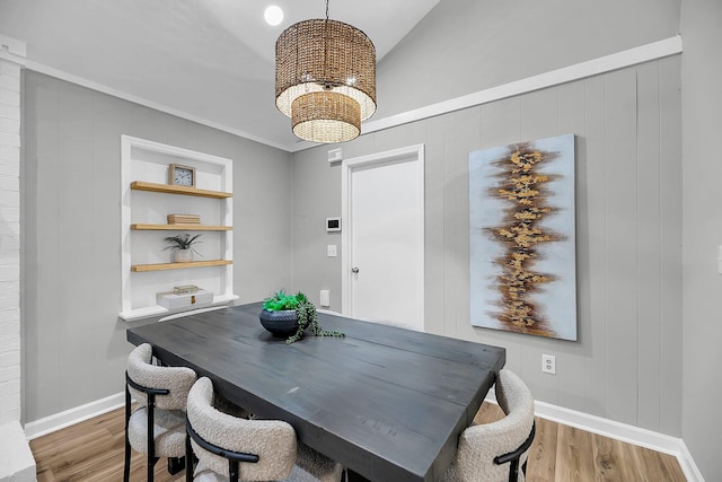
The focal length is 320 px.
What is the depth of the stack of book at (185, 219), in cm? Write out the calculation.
Opposite edges: (166, 219), (200, 219)
Real span ≈ 29.5 cm
Span in the image = 200 − 166 = 34 px
Depth = focal length × real span ÷ span in the image = 320 × 29.5 ÷ 34 = 277.6 cm
